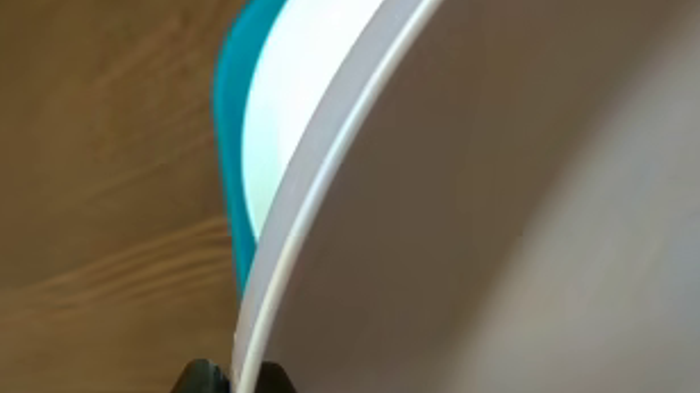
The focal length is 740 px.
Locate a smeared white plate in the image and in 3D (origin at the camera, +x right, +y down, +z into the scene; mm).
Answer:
(639, 162), at (49, -6, 136)

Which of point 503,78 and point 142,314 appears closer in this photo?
point 503,78

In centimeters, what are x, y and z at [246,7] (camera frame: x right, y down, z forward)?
(-5.2, -9.4, 36.0)

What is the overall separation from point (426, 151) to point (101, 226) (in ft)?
1.15

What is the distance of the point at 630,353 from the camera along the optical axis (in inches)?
5.93

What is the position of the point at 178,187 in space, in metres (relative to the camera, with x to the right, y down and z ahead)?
(-0.092, -0.005, 0.388)

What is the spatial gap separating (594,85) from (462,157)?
26 mm

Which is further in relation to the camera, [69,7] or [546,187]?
[69,7]

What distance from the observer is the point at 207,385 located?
85mm

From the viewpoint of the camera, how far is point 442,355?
130 mm

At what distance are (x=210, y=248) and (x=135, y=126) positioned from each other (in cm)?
9.7

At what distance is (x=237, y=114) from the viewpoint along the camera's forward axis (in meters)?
0.35

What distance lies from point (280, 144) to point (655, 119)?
205mm

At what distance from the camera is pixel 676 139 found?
13.8 cm

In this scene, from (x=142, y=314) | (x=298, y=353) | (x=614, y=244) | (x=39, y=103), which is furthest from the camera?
(x=39, y=103)

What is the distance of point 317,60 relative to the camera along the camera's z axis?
31.6cm

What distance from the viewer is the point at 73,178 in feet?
1.47

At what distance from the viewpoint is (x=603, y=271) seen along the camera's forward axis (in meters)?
0.14
